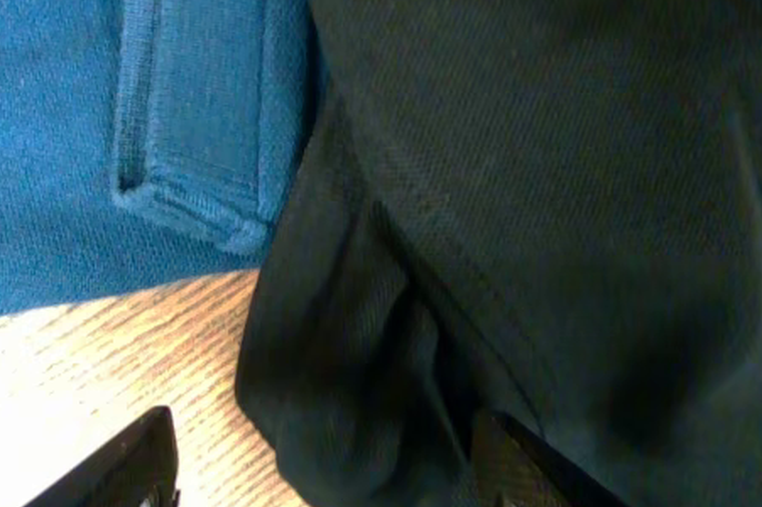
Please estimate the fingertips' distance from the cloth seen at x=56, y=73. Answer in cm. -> 8.4
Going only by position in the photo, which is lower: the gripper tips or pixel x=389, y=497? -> pixel x=389, y=497
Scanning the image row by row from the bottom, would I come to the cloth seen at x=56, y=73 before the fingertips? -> no
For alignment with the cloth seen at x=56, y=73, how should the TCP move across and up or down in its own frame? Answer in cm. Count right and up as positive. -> -5.3, 5.6
